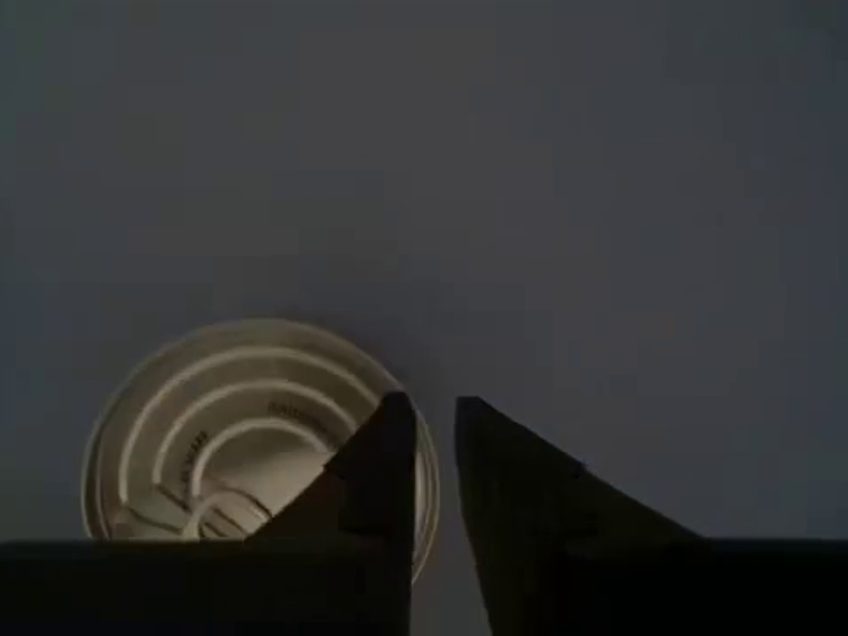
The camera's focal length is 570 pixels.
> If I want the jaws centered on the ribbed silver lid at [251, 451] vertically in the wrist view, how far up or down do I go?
2.2 cm down
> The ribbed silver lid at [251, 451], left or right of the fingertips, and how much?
4.3 cm to the left
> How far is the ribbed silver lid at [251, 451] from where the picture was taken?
14.0 cm
